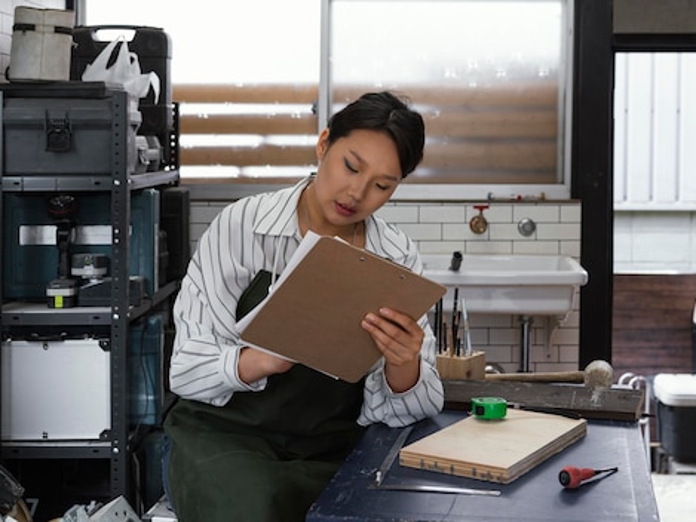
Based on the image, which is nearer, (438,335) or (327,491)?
(327,491)

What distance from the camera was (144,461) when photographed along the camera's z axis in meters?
4.98

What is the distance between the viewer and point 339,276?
2.68 meters

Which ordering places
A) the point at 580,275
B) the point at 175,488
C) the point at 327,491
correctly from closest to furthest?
1. the point at 327,491
2. the point at 175,488
3. the point at 580,275

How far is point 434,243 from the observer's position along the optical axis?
6.15 metres

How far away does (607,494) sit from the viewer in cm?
247

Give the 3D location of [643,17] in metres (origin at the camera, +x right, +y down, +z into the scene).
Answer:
(1.42, -1.17, 6.47)

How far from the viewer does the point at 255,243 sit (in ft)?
10.3

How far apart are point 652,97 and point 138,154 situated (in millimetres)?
2994

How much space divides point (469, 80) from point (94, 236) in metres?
2.16

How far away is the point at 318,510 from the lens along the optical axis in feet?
7.77

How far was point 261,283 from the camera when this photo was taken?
314cm

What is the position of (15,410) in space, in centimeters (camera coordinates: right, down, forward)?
(-117, 52, 469)

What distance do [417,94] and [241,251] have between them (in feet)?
10.9

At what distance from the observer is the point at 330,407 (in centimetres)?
314

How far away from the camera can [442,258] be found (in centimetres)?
601

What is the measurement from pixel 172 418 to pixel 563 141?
3619mm

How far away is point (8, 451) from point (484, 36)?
299cm

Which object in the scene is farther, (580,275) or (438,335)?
(580,275)

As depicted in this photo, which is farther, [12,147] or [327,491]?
[12,147]

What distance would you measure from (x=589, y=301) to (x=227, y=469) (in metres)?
3.62

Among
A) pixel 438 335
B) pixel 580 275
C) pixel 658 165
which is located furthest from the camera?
pixel 658 165

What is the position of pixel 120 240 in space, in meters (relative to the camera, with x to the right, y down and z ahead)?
(-0.80, -0.07, 4.68)
